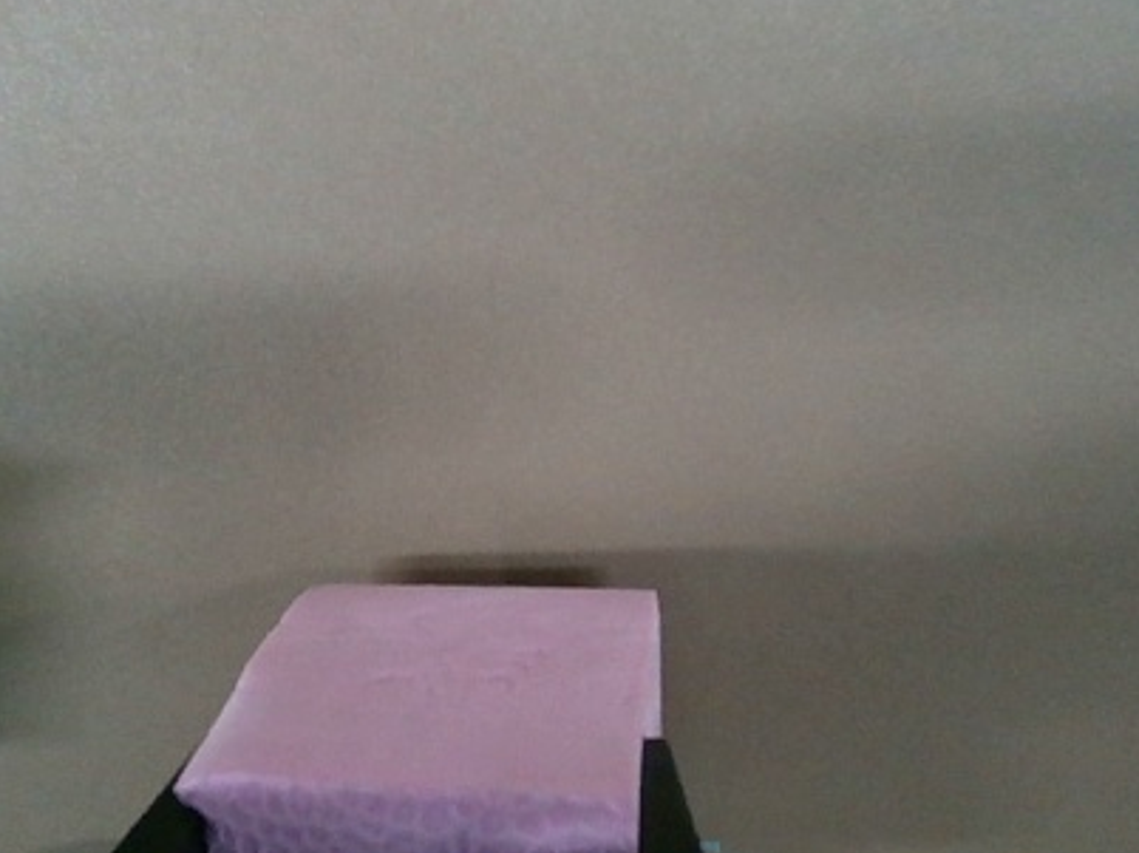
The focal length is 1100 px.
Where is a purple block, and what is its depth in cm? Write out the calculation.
Position in the image: (415, 772)
Opposite edges: (213, 831), (636, 831)
Apparent size = 636 - 213 = 423 px
Actual size ~ 4.8 cm
Distance = focal length * actual size / apparent size = 1100 * 4.8 / 423 = 12.5 cm
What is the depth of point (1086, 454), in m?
0.193
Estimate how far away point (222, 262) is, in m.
0.192
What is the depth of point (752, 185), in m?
0.184
